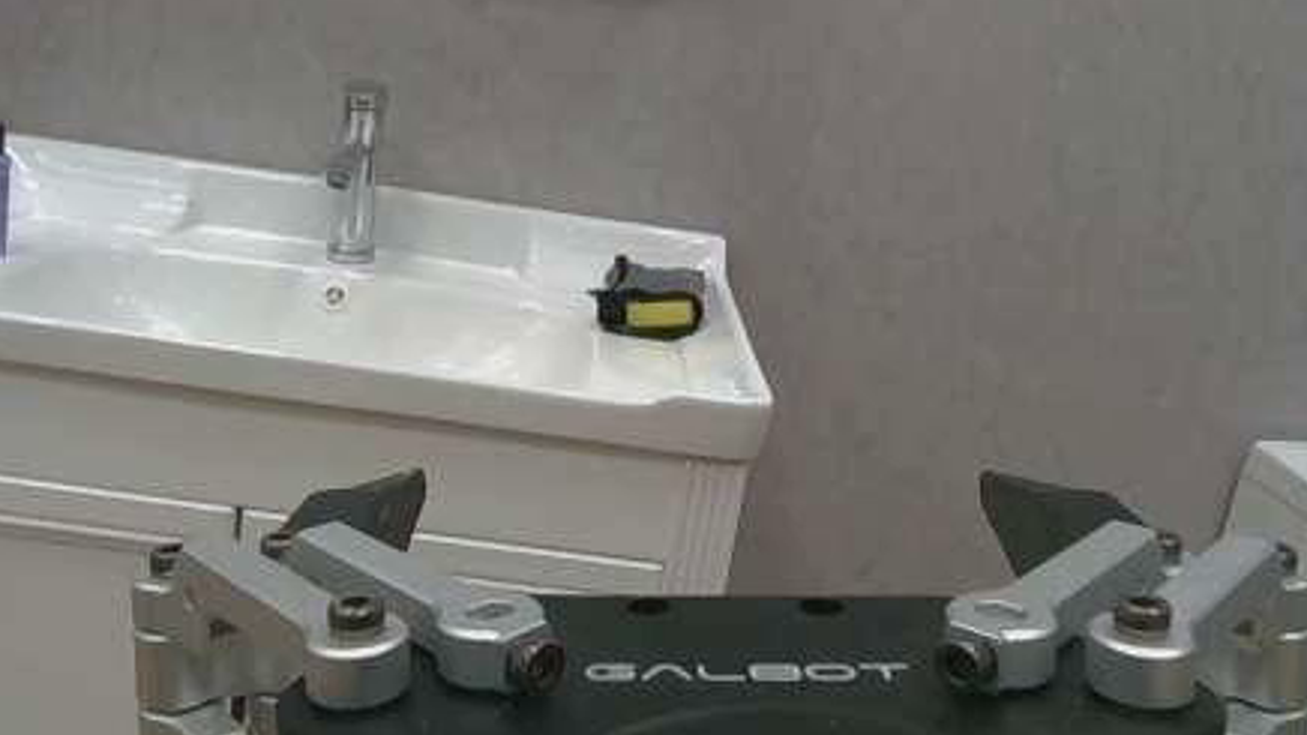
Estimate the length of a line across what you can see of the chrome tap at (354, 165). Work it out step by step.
True span: about 19.5 cm
Edges: (346, 263), (361, 83)
Span in pixels = sqrt((361 - 346)^2 + (263 - 83)^2) = 181 px
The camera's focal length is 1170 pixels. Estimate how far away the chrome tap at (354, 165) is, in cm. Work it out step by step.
Distance = focal length * true span / span in pixels = 1170 * 19.5 / 181 = 126.0 cm
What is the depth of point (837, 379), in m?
1.385
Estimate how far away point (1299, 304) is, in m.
1.385
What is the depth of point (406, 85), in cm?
129.3
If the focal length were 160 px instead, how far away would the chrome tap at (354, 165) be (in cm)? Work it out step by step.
Distance = focal length * true span / span in pixels = 160 * 19.5 / 181 = 17.2 cm
